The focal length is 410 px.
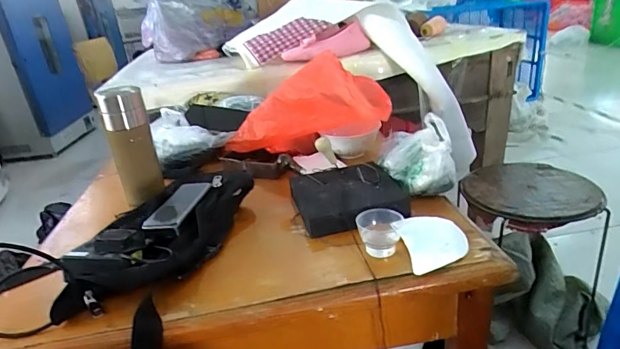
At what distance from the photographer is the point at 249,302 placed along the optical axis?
454 mm

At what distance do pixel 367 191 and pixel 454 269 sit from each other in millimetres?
167

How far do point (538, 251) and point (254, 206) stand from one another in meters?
0.807

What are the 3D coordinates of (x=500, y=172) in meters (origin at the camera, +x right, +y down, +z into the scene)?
(0.455, -0.005, 0.985)

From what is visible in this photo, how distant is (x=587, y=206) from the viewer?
32.04 inches

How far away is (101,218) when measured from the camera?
817 mm

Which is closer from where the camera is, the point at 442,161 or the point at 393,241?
the point at 393,241

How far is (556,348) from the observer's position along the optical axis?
988 millimetres

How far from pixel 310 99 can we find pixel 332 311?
14.65 inches

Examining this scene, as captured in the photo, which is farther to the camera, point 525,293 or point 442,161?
point 525,293

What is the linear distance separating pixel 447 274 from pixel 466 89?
2.423ft

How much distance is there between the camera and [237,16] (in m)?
1.293

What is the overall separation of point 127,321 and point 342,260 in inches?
9.86

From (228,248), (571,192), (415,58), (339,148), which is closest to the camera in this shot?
(228,248)

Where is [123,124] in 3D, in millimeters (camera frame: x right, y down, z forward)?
(-296, -79, 655)

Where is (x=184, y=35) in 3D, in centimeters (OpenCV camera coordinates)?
(-37.3, -41.3, 123.1)

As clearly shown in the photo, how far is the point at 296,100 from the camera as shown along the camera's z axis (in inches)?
28.04

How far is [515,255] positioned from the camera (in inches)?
40.60

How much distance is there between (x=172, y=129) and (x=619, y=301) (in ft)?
2.896

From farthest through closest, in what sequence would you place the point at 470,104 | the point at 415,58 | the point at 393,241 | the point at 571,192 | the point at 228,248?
the point at 470,104 > the point at 415,58 > the point at 571,192 > the point at 228,248 > the point at 393,241

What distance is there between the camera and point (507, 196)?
890 mm

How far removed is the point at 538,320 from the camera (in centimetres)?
101.7

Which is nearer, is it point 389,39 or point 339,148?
point 339,148
